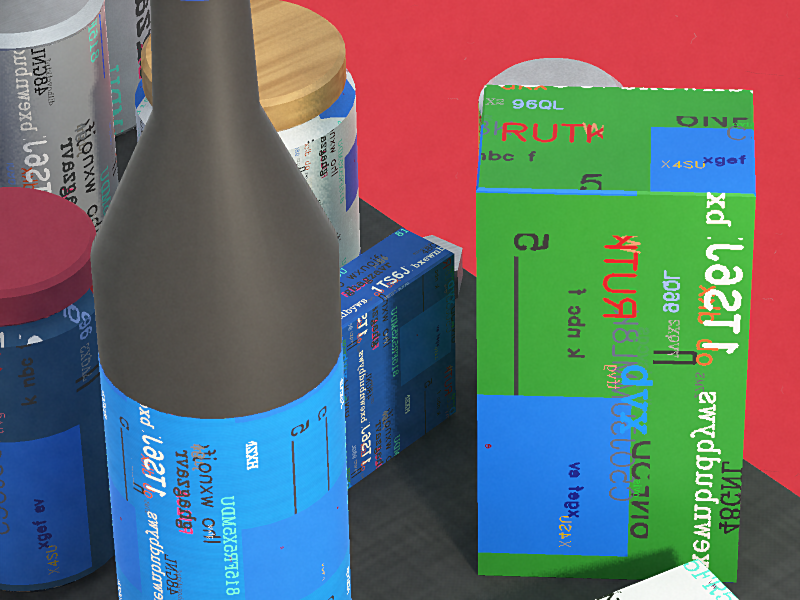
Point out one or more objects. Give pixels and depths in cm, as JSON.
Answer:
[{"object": "box", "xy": [612, 328], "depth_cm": 118.9}]

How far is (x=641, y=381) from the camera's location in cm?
120.1

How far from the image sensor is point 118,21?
144.8cm

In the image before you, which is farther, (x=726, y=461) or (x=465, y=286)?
(x=465, y=286)

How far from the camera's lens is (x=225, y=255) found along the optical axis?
1.063 meters

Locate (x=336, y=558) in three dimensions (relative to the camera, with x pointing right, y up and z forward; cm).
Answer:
(-2.0, -8.3, 115.0)

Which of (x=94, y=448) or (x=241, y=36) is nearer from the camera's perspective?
(x=241, y=36)

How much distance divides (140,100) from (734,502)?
0.268m

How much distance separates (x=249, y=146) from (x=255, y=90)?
1.7 cm

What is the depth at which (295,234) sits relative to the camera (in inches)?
42.28

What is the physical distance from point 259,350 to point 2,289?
133mm

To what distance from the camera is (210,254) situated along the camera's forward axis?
1.062 meters

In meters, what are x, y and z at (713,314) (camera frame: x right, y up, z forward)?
(0.103, -0.005, 1.183)

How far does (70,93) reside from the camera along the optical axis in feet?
4.397

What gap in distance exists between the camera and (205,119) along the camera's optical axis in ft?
3.447

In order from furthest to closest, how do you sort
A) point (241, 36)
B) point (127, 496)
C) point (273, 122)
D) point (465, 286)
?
point (465, 286) → point (273, 122) → point (127, 496) → point (241, 36)

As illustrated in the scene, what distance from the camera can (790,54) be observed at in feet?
10.360

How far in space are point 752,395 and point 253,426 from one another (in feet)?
5.590
